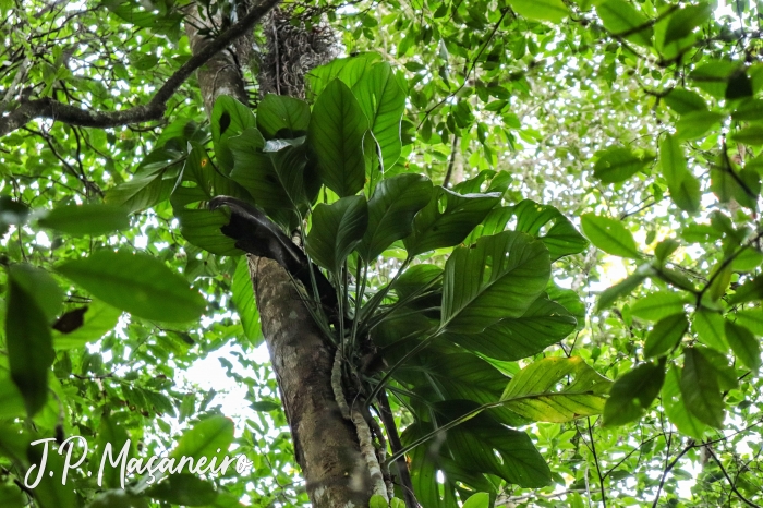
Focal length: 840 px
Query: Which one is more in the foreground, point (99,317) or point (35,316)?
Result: Point (35,316) is closer.
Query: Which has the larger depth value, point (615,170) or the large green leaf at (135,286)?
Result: Point (615,170) lies farther out.
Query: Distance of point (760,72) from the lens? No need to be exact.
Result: Depth: 0.84 m.
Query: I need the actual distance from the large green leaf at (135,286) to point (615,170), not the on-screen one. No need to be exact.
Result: My estimate is 0.51 m.
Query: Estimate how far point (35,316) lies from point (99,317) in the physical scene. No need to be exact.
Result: It comes to 0.12 m.
